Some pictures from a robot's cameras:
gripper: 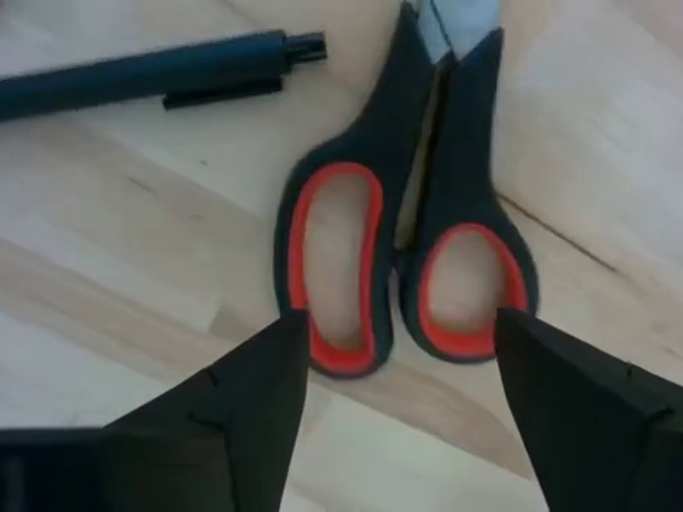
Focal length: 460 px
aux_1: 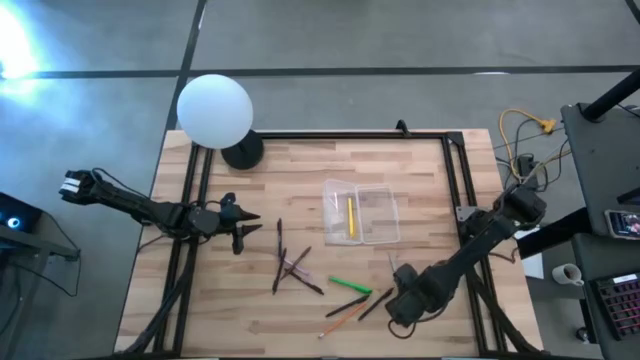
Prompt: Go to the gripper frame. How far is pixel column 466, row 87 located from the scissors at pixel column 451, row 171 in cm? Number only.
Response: 1.9

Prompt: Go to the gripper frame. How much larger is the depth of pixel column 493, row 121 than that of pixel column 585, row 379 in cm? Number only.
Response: 4.3

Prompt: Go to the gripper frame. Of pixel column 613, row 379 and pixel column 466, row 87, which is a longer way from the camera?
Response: pixel column 466, row 87

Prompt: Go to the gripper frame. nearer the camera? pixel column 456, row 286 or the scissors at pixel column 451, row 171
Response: scissors at pixel column 451, row 171

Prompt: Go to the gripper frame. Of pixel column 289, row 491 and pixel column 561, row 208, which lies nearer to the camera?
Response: pixel column 561, row 208

